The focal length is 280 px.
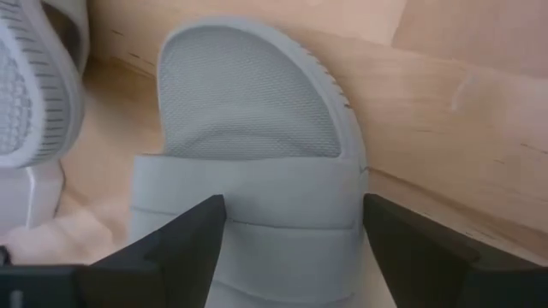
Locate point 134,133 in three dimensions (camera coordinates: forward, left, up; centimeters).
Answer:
(19.6, 9.8, 1.5)

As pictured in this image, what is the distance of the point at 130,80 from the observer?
187 millimetres

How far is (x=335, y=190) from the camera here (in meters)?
0.100

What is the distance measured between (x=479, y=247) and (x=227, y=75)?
0.327 feet

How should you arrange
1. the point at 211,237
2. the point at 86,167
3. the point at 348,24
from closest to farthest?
the point at 211,237 < the point at 348,24 < the point at 86,167

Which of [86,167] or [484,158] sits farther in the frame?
[86,167]

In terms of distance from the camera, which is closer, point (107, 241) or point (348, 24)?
point (348, 24)

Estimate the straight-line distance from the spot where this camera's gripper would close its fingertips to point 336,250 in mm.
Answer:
22

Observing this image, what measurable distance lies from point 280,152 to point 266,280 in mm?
51

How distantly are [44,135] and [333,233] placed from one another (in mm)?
131

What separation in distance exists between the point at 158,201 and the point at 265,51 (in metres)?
0.077

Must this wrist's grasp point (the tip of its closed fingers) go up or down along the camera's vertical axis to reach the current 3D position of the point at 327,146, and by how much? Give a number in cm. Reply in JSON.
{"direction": "up", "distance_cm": 2.2}

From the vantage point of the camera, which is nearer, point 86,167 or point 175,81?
point 175,81

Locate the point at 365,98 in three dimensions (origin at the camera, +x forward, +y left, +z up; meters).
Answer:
(0.110, -0.037, 0.023)

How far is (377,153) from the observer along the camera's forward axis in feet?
0.366

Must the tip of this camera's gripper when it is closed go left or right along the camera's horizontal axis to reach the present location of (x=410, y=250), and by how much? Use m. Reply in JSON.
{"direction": "right", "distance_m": 0.028}

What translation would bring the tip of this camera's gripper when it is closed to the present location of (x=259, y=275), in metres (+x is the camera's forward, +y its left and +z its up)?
(0.002, 0.015, -0.030)

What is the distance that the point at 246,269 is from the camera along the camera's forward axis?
11.2 centimetres

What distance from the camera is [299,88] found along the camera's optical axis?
4.11 inches

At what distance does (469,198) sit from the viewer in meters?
0.098

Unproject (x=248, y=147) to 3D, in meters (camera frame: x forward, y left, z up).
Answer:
(0.116, 0.010, 0.003)

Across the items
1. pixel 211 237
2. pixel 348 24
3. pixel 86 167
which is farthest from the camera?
pixel 86 167

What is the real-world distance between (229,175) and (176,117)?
4.1 centimetres

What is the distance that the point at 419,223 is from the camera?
79 millimetres

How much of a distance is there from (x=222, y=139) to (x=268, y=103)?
26 mm

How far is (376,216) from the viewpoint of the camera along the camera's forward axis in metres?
0.096

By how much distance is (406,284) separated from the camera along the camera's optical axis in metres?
0.080
